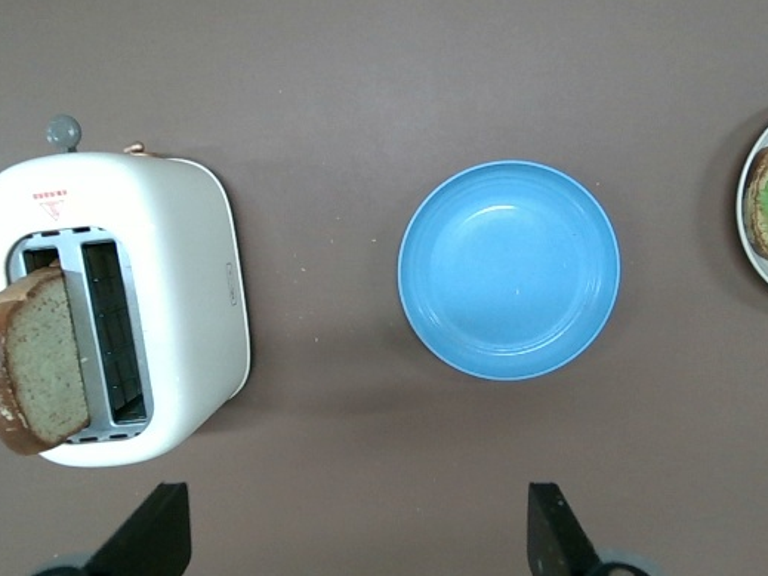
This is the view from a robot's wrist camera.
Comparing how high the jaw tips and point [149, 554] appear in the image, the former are higher.
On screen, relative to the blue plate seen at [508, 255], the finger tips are lower.
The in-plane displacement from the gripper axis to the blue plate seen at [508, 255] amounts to 11.3 centimetres to the right and 5.0 centimetres up.
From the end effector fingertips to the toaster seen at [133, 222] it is 29.3 centimetres.
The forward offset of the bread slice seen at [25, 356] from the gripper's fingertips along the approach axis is 17.8 centimetres.
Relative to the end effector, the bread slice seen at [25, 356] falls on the left.
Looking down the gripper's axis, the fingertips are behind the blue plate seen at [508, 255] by 37.3 centimetres.
